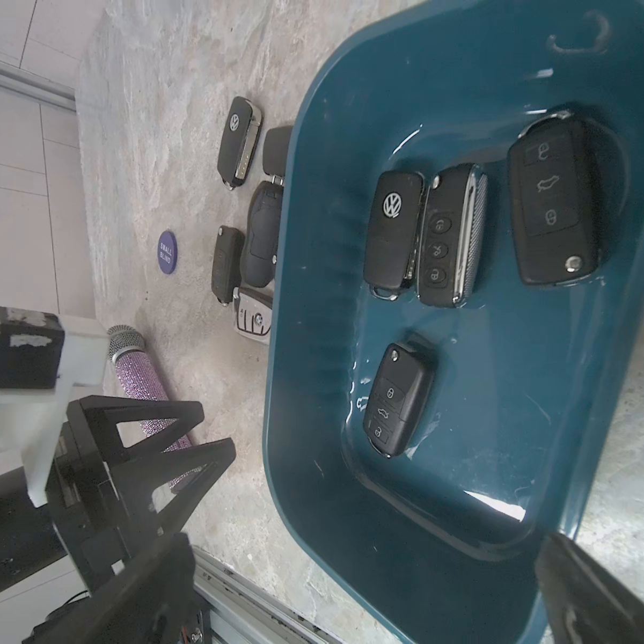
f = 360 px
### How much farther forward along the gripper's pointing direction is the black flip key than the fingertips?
151mm

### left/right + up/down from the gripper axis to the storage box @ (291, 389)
left: 44mm and down: 34mm

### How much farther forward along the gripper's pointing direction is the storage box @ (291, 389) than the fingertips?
119mm

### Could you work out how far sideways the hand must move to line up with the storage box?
left: 44mm

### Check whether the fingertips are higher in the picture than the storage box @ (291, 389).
no

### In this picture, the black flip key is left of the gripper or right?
right

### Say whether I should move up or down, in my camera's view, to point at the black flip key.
up

